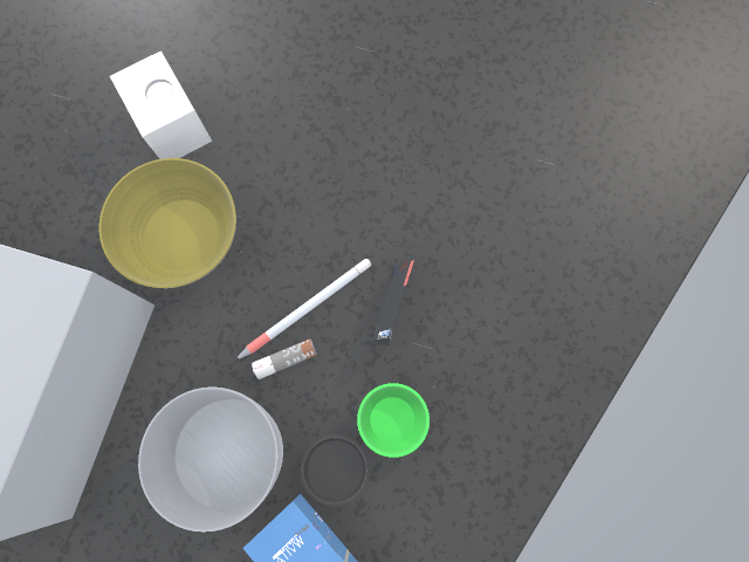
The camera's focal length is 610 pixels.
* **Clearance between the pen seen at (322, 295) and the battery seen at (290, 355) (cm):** 0.8
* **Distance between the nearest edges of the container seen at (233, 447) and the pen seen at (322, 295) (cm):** 2.8
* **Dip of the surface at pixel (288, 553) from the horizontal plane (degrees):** 0
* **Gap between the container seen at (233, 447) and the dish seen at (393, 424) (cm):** 5.8
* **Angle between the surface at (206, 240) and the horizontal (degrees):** 0
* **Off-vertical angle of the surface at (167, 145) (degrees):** 0
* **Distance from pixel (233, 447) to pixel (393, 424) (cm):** 12.6
